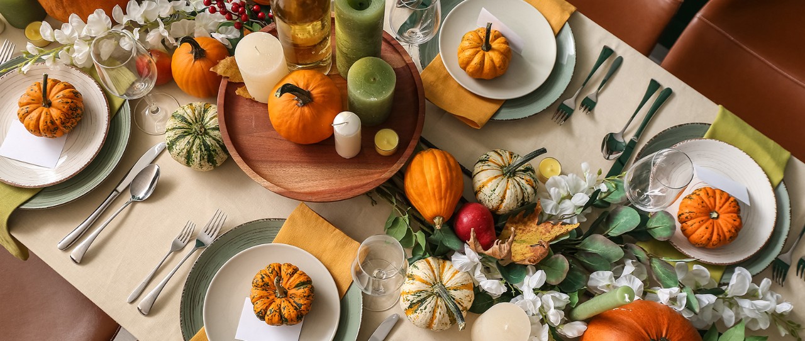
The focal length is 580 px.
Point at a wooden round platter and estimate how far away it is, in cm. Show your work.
Location: (321, 155)
Endpoints: (233, 157), (424, 118)
Size in pixels = sqrt((424 - 233)^2 + (157 - 118)^2) = 195 px
Actual size ≈ 29.5 cm
Depth = focal length * actual size / size in pixels = 580 * 29.5 / 195 = 87.7 cm
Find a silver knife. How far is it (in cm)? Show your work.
Location: (112, 194)
Endpoints: (60, 249), (163, 142)
Size in pixels = sqrt((163 - 60)^2 + (249 - 142)^2) = 149 px
Actual size ≈ 23.2 cm
Depth = focal length * actual size / size in pixels = 580 * 23.2 / 149 = 90.3 cm
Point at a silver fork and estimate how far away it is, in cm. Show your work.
Location: (200, 243)
Endpoints: (139, 311), (224, 214)
Size in pixels = sqrt((224 - 139)^2 + (311 - 214)^2) = 129 px
Actual size ≈ 19.7 cm
Depth = focal length * actual size / size in pixels = 580 * 19.7 / 129 = 88.6 cm
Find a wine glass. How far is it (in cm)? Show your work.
Location: (132, 77)
Endpoints: (103, 34), (164, 132)
Size in pixels = sqrt((164 - 103)^2 + (132 - 34)^2) = 115 px
Actual size ≈ 17.3 cm
Depth = focal length * actual size / size in pixels = 580 * 17.3 / 115 = 87.3 cm
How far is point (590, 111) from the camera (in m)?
0.991
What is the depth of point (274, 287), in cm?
80.1
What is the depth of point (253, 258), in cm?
84.7
